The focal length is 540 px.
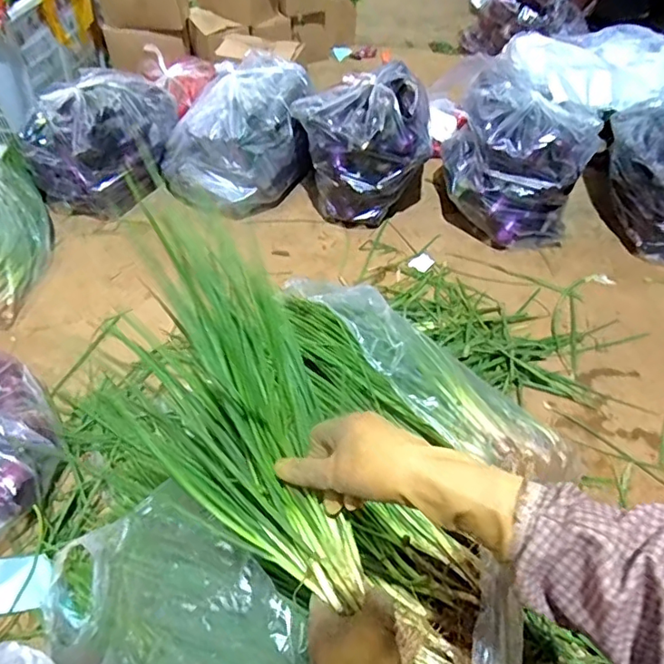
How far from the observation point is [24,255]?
120.6 centimetres

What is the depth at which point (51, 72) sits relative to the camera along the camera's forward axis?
160.5 cm

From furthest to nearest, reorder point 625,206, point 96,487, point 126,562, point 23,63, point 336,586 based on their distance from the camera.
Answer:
point 23,63, point 625,206, point 96,487, point 126,562, point 336,586

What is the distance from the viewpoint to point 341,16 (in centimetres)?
201.0

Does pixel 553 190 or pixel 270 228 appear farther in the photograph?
pixel 270 228

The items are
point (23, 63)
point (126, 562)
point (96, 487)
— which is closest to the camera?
point (126, 562)

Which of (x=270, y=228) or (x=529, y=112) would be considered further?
(x=270, y=228)

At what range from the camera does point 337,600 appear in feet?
1.35

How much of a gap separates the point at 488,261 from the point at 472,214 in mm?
124

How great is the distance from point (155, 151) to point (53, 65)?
21.96 inches

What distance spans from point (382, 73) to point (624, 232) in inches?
27.56

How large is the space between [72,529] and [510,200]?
3.589ft

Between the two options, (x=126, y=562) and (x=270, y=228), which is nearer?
(x=126, y=562)

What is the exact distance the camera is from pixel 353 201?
51.42 inches

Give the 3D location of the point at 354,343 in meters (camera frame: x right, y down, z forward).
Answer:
(0.028, 0.015, 0.697)

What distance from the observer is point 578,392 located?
3.386 ft

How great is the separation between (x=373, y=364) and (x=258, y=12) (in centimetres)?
162.8

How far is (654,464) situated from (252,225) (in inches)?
39.66

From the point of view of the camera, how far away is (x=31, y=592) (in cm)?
76.7

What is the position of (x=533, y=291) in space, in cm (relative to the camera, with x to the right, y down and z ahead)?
(44.9, -9.0, 121.0)

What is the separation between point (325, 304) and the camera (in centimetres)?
70.5

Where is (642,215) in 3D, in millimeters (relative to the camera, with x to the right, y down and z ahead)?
(708, -266, 1239)

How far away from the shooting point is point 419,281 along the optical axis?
1.23 m
